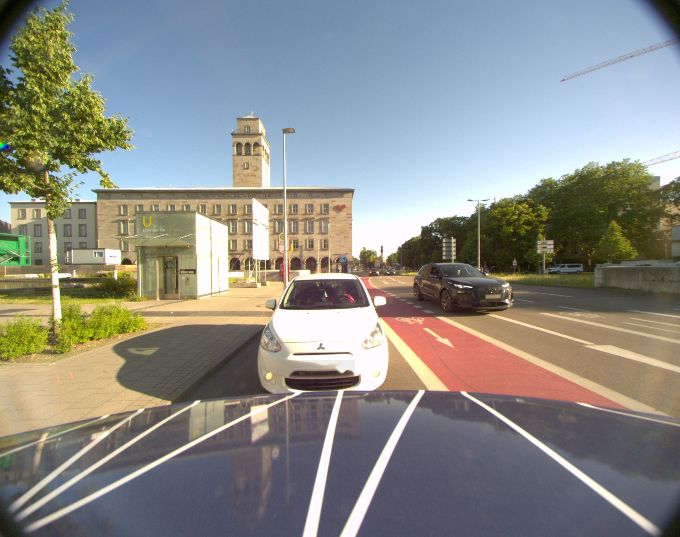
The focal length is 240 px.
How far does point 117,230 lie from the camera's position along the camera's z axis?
5502 centimetres

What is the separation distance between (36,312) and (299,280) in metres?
20.4

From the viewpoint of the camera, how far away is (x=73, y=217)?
5821cm

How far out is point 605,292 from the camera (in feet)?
38.6

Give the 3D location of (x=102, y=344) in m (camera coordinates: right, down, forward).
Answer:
(-4.93, 1.52, 4.92)

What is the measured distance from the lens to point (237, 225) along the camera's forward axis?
2186 inches

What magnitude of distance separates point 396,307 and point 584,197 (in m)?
71.7

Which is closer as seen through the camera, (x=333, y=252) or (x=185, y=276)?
(x=185, y=276)

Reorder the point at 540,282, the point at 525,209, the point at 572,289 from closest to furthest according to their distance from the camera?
the point at 572,289
the point at 540,282
the point at 525,209

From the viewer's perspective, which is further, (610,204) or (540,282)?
(610,204)

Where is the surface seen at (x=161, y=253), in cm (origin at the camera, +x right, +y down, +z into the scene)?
(-853, -84, 1130)

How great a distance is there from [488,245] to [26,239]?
9599cm

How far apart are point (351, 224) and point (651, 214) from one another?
62.6 m

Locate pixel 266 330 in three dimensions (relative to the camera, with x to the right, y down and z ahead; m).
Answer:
(-0.97, 0.77, 3.12)

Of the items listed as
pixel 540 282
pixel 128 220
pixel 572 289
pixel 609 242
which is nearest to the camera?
pixel 572 289

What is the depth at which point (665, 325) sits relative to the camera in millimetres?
6034

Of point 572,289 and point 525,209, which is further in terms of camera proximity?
point 525,209

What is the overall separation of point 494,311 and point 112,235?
247ft

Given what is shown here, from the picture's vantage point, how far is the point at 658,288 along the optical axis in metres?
10.1

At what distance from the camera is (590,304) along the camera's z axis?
919 centimetres

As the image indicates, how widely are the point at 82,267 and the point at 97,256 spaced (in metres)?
2.75

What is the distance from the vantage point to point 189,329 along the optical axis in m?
6.41

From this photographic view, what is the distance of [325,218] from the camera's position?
55.7 meters
